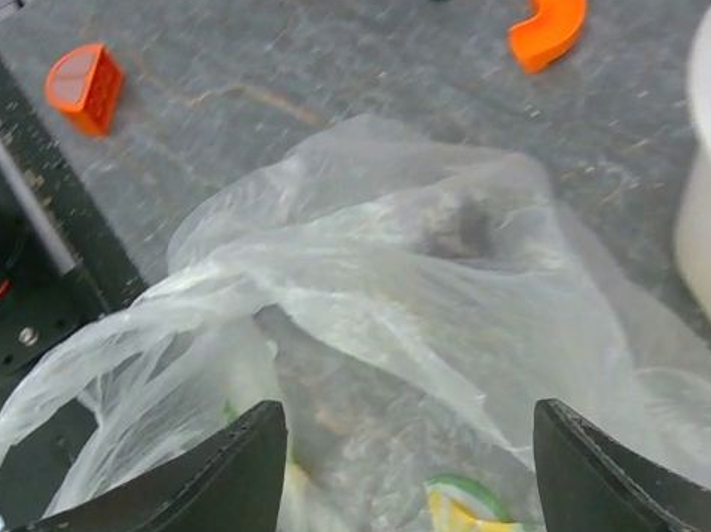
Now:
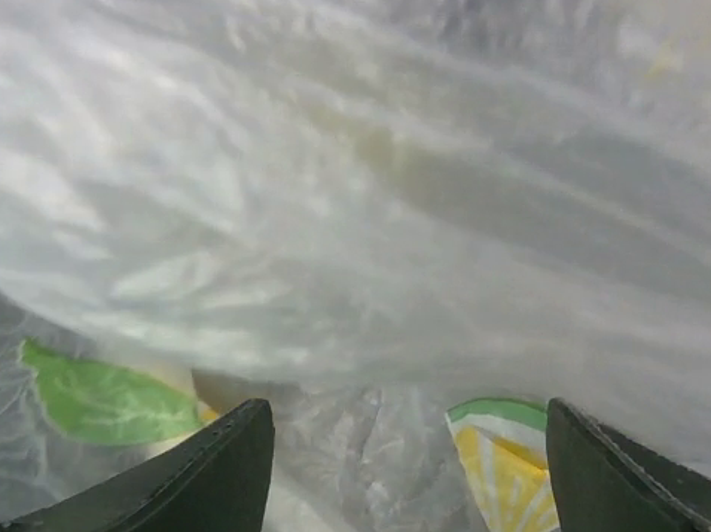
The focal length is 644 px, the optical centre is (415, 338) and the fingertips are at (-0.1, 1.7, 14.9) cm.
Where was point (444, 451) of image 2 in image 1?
[421, 502]
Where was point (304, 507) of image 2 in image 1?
[337, 520]
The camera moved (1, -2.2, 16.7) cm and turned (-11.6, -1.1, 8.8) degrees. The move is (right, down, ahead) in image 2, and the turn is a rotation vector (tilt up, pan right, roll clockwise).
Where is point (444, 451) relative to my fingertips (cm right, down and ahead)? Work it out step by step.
In image 1: (421, 502)
Lens distortion: small
Corrected for the turn = (421, 502) rotated by (11.6, 1.1, -8.8) degrees = (447, 365)
Disparity in y = 365 - 451 = -86 px
Pixels from centre = 365 - 338 = 27 px
Depth = (focal length × move down - pixels from centre × move ahead) / disparity = (644 × (-2.2) - 27 × 16.7) / (-86) = (-1416.8 - 450.9) / (-86) = -1867.7 / (-86) = 21.7 cm
Right of the camera = (x - centre x) × depth / focal length = (444 - 415) × 21.7 / 644 = 1.0 cm
Down from the camera = (y - centre y) × depth / focal length = (451 - 338) × 21.7 / 644 = 3.8 cm
Offset = (right, down, depth) - fingertips = (1.0, 3.8, 21.7) - (-0.1, 1.7, 14.9) = (1.1, 2.1, 6.8) cm
Between the fingers? no
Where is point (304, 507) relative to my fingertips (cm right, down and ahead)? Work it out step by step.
In image 1: (337, 520)
Lens distortion: small
Corrected for the turn = (337, 520) rotated by (11.6, 1.1, -8.8) degrees = (370, 394)
Disparity in y = 394 - 507 = -113 px
Pixels from centre = 394 - 338 = 56 px
Depth = (focal length × move down - pixels from centre × move ahead) / disparity = (644 × (-2.2) - 56 × 16.7) / (-113) = (-1416.8 - 935.2) / (-113) = -2352 / (-113) = 20.8 cm
Right of the camera = (x - centre x) × depth / focal length = (304 - 415) × 20.8 / 644 = -3.6 cm
Down from the camera = (y - centre y) × depth / focal length = (507 - 338) × 20.8 / 644 = 5.5 cm
Offset = (right, down, depth) - fingertips = (-3.6, 5.5, 20.8) - (-0.1, 1.7, 14.9) = (-3.5, 3.8, 5.9) cm
Between the fingers? no
